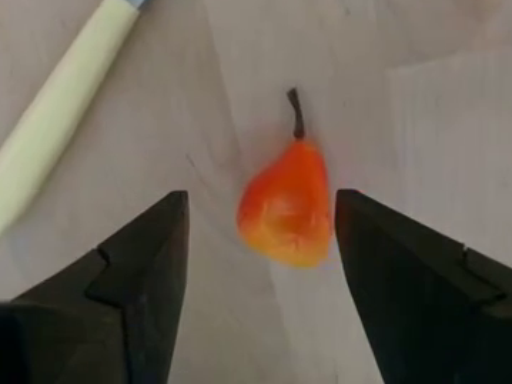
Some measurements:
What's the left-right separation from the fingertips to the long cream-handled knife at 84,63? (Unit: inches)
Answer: Maybe 2.0 in left.
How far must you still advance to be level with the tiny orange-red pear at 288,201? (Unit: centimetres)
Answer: Close to 1.8 cm.
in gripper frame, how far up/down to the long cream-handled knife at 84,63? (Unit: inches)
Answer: Shift 1.0 in up.
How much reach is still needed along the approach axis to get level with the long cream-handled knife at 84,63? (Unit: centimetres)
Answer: The long cream-handled knife at 84,63: 4.4 cm.
